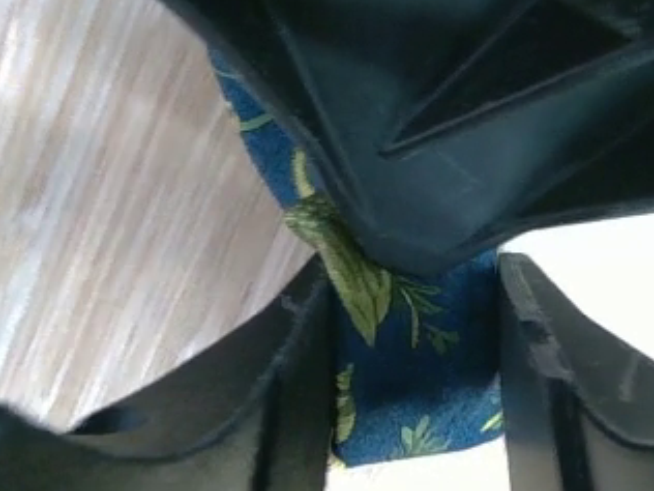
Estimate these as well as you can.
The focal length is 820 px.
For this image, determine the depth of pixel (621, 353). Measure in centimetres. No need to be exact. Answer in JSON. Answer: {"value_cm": 9}
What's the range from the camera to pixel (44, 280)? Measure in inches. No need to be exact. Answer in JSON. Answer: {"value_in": 6}
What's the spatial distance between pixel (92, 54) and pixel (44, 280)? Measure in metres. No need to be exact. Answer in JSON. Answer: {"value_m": 0.04}
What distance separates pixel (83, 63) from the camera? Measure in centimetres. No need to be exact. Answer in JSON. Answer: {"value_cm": 14}
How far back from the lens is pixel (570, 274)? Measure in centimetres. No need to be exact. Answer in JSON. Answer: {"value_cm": 15}
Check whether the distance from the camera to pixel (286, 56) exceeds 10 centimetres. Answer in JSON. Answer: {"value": false}
